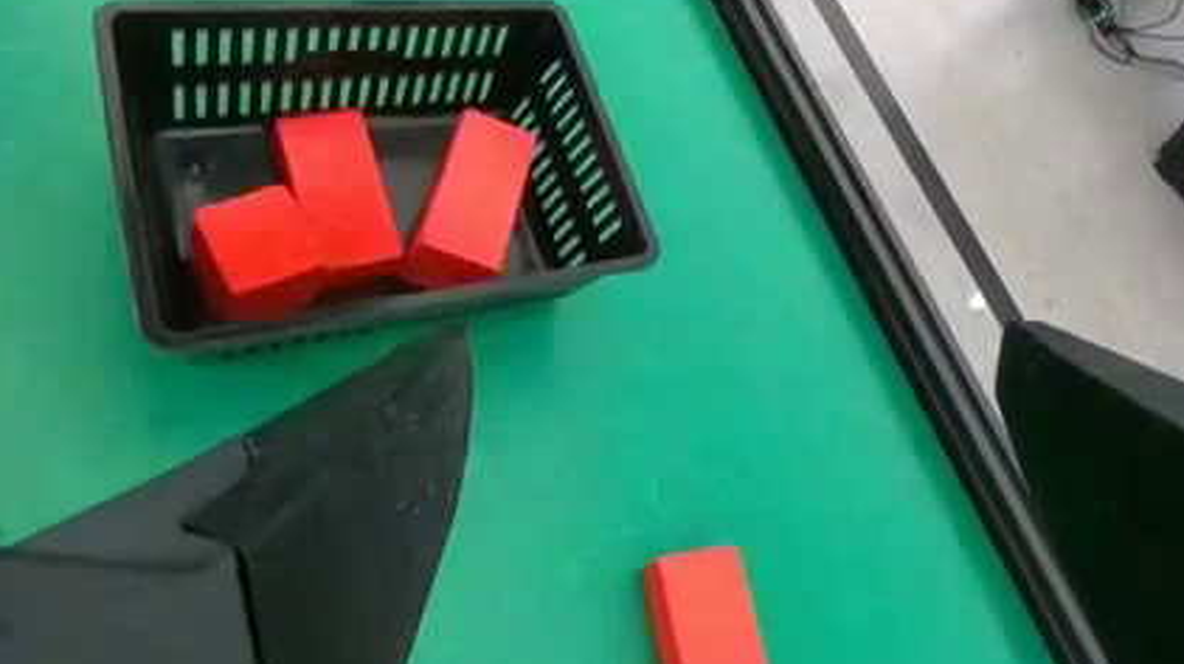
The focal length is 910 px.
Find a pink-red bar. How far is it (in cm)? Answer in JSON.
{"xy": [704, 628], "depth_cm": 27.4}
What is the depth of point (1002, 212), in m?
1.81
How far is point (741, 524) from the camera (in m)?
0.32
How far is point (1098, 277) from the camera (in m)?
1.85
